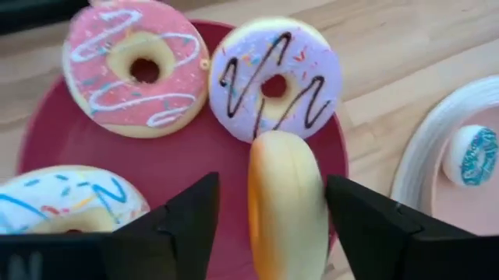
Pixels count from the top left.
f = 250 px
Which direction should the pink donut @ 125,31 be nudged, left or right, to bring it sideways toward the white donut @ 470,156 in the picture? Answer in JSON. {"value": "right"}
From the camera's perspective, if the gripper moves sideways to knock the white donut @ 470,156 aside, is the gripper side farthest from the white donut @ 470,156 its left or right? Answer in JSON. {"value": "left"}
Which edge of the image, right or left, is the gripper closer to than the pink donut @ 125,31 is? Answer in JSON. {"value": "right"}
